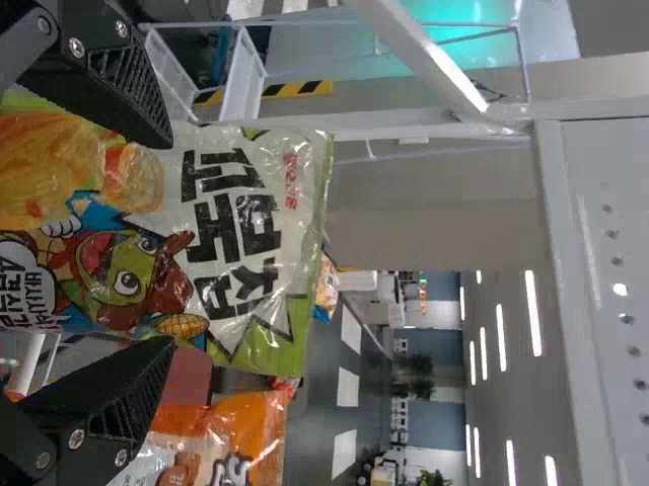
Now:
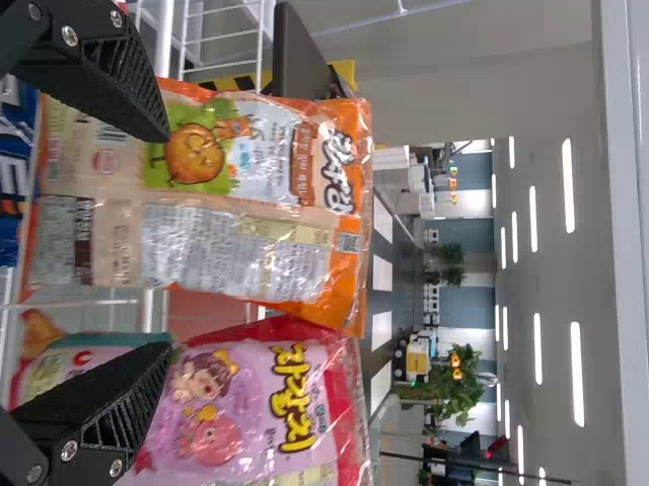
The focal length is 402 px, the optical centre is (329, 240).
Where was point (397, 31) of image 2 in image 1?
[366, 171]
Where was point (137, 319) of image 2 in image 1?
out of view
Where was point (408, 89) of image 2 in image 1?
[376, 223]
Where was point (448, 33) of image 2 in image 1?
[415, 177]
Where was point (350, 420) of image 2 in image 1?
out of view
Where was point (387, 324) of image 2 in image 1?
[351, 445]
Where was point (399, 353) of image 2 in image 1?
[362, 480]
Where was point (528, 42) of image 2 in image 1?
[489, 192]
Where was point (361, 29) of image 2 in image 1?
[333, 166]
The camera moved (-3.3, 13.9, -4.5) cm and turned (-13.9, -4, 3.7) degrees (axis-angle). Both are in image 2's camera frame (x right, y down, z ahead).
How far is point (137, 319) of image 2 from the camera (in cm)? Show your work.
Match in image 1: out of view, so can't triangulate
Depth by eye ~ 33.0 cm
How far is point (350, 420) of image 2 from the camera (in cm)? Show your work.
Match in image 1: out of view, so can't triangulate
Depth by eye ~ 27.0 cm
